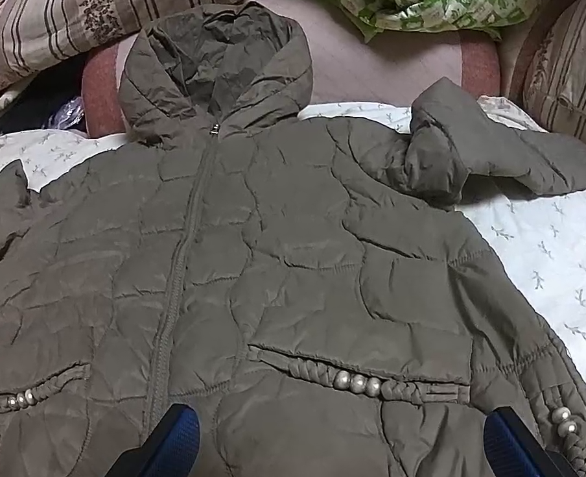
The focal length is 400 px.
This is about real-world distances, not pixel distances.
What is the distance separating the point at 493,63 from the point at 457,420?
72.9cm

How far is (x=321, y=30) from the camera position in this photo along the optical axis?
2.101 ft

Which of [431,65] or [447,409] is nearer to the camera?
[447,409]

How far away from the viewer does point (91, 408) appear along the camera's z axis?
21.9 cm

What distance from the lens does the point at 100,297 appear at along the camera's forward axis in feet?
1.004

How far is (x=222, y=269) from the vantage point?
0.319m

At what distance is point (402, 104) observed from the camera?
2.232ft

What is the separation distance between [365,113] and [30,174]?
58.3cm

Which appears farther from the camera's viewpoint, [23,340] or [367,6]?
[367,6]

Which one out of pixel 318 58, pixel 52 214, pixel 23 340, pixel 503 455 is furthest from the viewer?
pixel 318 58

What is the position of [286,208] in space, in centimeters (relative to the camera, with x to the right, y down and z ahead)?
(-0.6, -2.9, 39.0)

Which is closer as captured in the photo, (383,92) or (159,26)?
(159,26)

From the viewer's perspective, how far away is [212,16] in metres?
0.564

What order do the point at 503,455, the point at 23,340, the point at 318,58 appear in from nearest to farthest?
the point at 503,455 → the point at 23,340 → the point at 318,58

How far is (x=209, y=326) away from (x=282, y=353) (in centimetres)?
5.9

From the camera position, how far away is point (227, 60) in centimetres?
60.2

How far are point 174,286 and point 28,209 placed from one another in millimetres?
266

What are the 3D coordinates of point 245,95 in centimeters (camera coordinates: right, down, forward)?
(-7.2, -20.9, 55.3)

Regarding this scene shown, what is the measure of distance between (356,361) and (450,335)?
0.221 ft

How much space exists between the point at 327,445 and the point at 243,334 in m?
0.096

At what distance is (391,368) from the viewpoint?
22.6 centimetres

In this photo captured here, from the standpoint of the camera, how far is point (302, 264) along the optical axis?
0.311 m

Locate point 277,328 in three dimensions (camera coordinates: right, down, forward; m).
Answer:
(-0.011, 0.058, 0.257)
